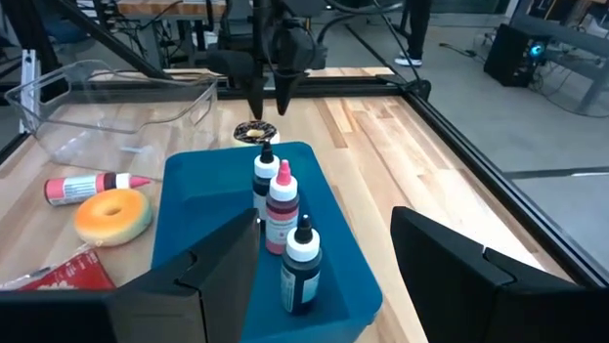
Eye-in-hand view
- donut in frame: Y.
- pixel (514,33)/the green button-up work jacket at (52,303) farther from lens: Not in this picture.
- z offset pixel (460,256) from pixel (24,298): 4 cm.
